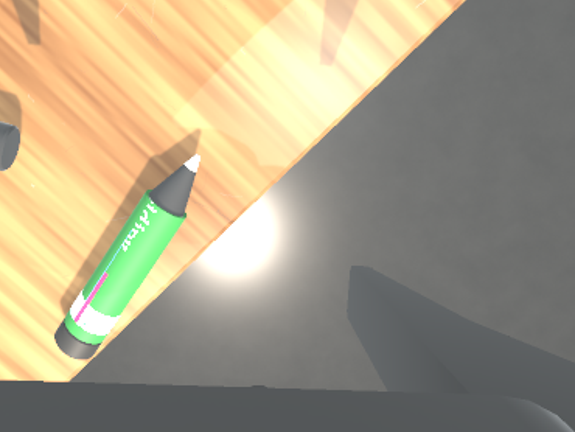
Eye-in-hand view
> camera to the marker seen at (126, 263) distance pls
19.0 cm
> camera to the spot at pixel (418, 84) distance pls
106.3 cm
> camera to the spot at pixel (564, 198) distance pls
116.2 cm
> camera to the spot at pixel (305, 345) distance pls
120.7 cm
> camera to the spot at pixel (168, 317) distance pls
115.7 cm
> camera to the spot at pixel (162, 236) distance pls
19.0 cm
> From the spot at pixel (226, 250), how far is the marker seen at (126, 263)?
93.9 cm
